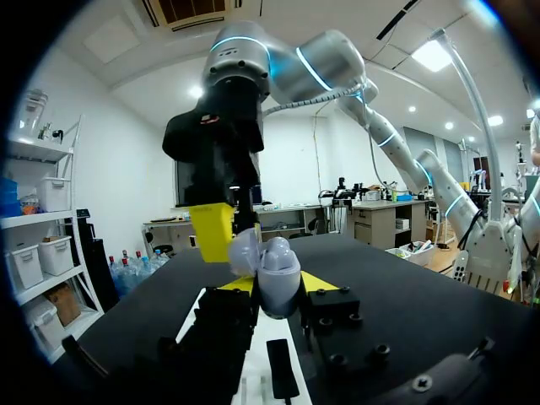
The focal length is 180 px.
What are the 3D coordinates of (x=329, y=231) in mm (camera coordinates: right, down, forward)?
(747, 374, 2500)

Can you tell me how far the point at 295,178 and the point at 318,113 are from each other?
1286 mm

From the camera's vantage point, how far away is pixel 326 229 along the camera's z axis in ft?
8.41

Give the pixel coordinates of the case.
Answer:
(276, 268)

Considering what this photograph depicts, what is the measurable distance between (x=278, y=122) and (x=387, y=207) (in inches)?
86.07

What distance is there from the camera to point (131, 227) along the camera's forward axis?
69.93 inches

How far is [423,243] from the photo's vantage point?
131.8cm

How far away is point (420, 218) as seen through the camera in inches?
69.57

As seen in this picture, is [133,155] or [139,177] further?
[139,177]

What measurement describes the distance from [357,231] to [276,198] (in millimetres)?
1316

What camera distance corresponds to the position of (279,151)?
2.80m

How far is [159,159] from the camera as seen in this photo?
8.580ft

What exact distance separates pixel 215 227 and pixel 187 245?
291.4 centimetres

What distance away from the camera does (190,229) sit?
2.56m

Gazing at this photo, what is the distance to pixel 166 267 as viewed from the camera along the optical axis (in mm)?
451

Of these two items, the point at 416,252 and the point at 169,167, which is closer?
the point at 416,252

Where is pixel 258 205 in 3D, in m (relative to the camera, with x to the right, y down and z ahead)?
(-0.285, -0.007, 2.584)

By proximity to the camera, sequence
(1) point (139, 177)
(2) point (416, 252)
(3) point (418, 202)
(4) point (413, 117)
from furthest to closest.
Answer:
1. (4) point (413, 117)
2. (1) point (139, 177)
3. (3) point (418, 202)
4. (2) point (416, 252)
